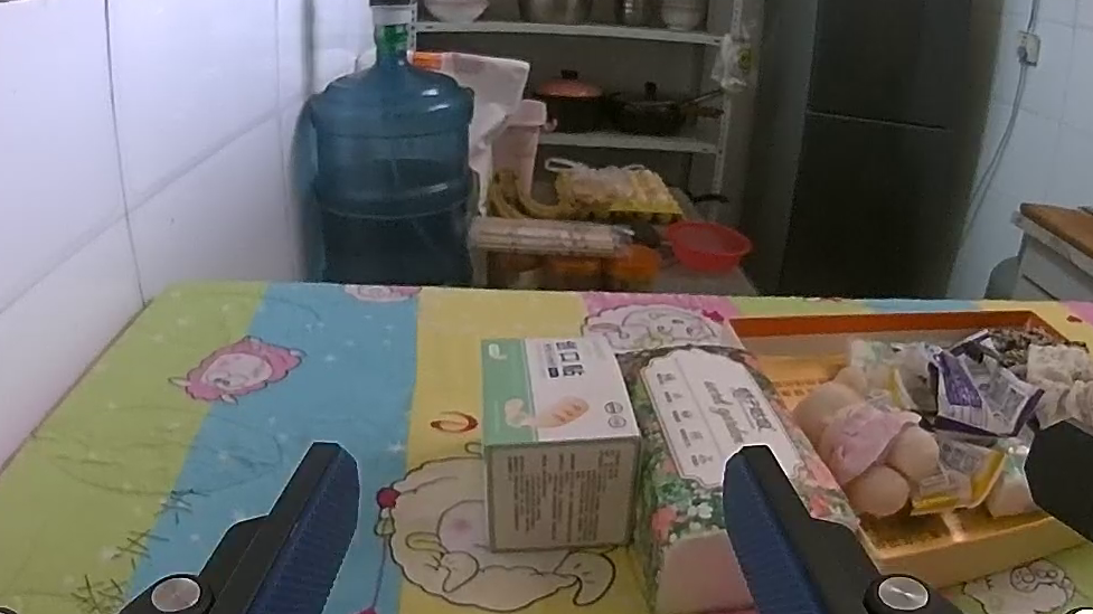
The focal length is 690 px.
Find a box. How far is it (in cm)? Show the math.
Location: (562, 440)
Opposite edges: (483, 445), (637, 439)
Span in the image = √((637 − 483)² + (445 − 439)²) = 154 px
True span ≈ 6.4 cm
Depth = focal length × true span ÷ span in the image = 690 × 6.4 ÷ 154 = 28.7 cm
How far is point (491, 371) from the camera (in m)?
0.329
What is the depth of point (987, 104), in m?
1.971
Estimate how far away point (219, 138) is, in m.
0.706
